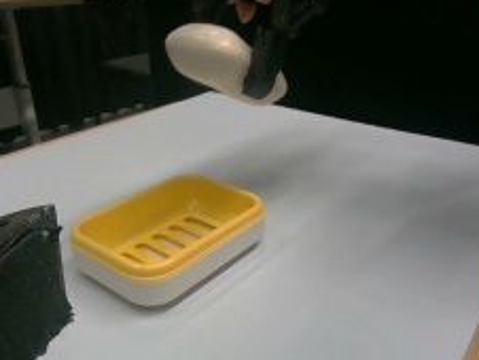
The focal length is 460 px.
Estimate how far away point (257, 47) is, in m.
0.28
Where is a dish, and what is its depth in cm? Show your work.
Pixel: (168, 234)
Edges: (91, 277), (260, 198)
Span in the image = sqrt((260 - 91)**2 + (277 - 198)**2) = 187 px
Actual span ~ 13.5 cm
Depth = focal length * actual span / span in the image = 460 * 13.5 / 187 = 33.2 cm
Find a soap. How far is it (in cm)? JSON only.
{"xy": [215, 58], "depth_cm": 26.2}
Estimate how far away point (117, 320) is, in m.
0.29
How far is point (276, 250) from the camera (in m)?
0.36
